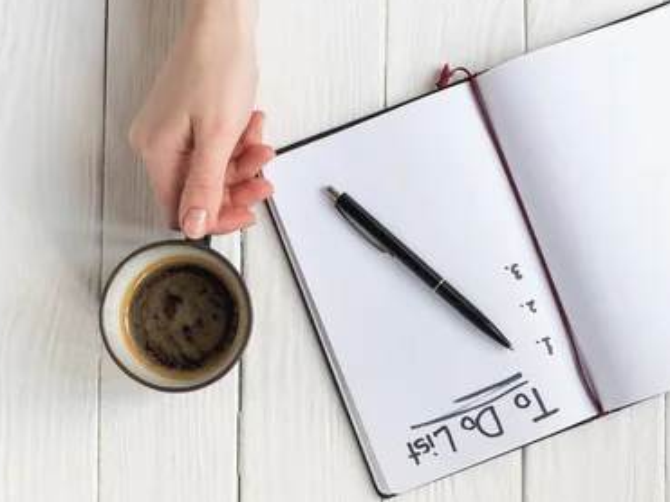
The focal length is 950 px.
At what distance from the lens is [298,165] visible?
768 millimetres

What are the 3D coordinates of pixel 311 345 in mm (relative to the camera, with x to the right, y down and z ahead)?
(-19, 77, 772)

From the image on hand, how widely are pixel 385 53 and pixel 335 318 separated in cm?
22

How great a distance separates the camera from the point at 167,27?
788mm

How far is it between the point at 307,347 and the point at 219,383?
0.08m

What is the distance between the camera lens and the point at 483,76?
76 cm

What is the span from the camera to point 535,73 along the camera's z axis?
0.75m

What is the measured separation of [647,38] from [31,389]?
575mm

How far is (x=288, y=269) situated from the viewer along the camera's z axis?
77cm

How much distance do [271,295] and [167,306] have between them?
87 mm

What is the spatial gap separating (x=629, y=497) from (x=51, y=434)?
1.56 feet

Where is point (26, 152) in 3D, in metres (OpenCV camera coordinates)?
(-0.25, -0.08, 0.79)

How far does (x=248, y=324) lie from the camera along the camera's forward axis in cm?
71

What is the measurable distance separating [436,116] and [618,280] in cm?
20

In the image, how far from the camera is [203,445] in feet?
2.53

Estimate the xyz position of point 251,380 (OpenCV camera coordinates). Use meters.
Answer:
(-0.07, 0.10, 0.77)

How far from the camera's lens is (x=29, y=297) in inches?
30.7

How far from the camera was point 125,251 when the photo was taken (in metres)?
0.78
